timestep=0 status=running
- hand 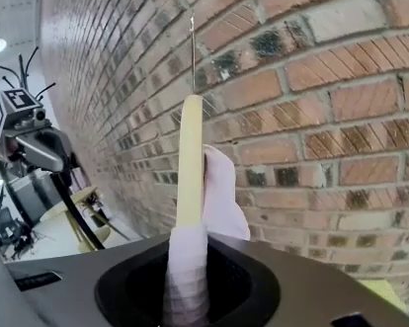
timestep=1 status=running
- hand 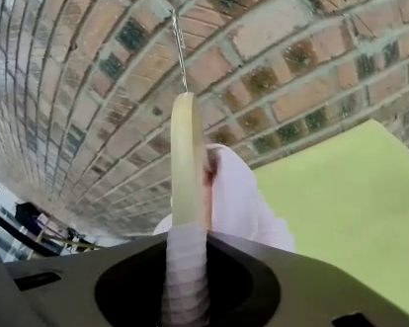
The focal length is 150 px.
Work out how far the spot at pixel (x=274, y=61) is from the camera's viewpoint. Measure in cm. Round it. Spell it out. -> Nineteen centimetres
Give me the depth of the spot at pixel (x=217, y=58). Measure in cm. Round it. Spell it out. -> Nineteen centimetres
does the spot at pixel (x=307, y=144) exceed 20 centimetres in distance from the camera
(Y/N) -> Y
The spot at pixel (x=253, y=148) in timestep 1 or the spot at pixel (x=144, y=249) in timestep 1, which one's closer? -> The spot at pixel (x=144, y=249) in timestep 1
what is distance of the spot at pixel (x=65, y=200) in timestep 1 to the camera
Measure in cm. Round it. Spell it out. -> Seventy-four centimetres
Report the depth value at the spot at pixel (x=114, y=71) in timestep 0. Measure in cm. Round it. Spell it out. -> Forty-four centimetres
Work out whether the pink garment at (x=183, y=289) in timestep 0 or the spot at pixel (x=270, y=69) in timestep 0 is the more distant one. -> The spot at pixel (x=270, y=69) in timestep 0
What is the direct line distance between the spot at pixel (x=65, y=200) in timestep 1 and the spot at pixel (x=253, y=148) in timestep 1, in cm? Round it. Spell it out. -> One hundred twelve centimetres
